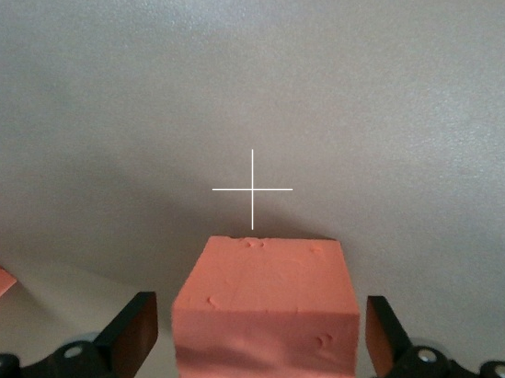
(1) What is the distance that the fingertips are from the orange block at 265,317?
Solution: 0.052 meters.
